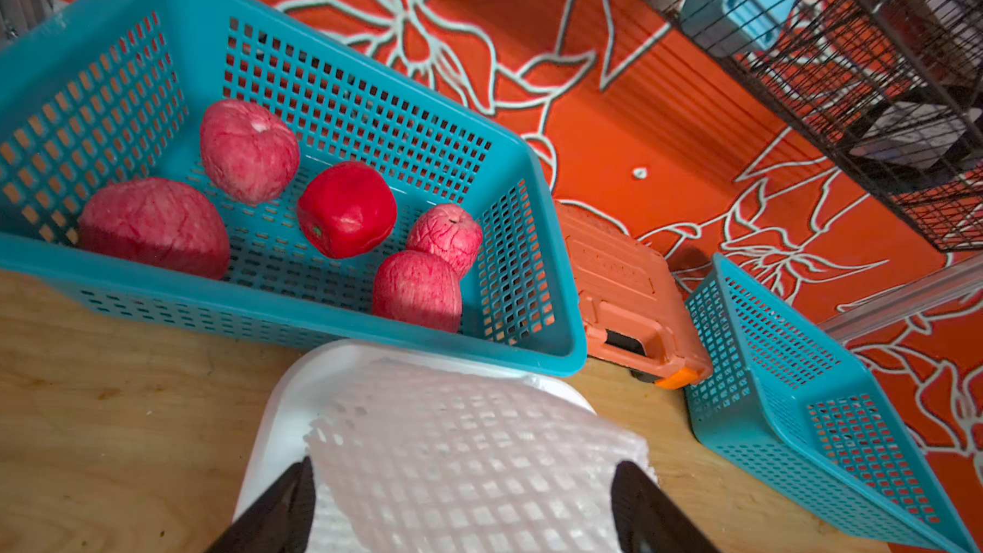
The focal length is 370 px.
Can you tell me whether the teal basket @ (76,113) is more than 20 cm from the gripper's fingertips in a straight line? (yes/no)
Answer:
yes
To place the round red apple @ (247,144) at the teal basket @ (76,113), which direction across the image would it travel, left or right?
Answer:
left
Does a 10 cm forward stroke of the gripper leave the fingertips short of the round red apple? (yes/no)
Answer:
yes
